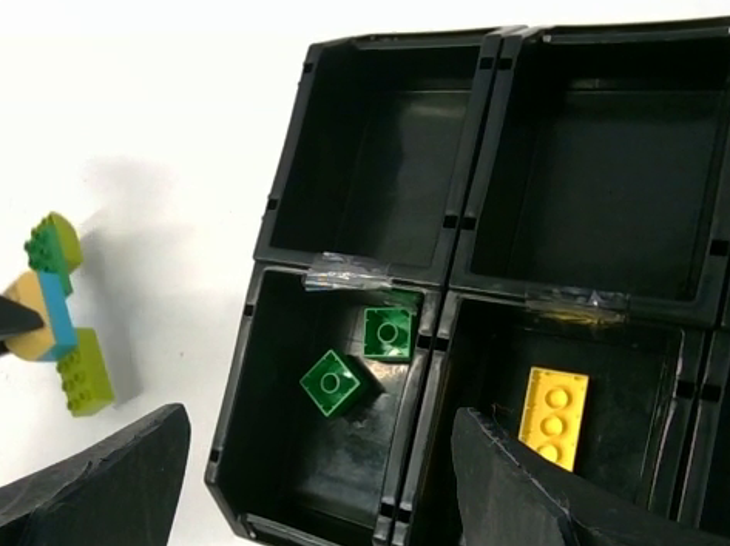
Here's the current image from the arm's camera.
In image terms, which way, right or left, should the gripper shift to go from the green brick at 332,383 over to the yellow lego at 554,394?
Right.

If the green brick at 332,383 were stacked directly on top of the yellow lego at 554,394, which way would the green brick at 332,383 have to shift sideways in the image: left or right?
Right.

Turning the camera which way, right or left, would succeed in moving the black tray at 610,171 toward the centre of the frame?
Right.

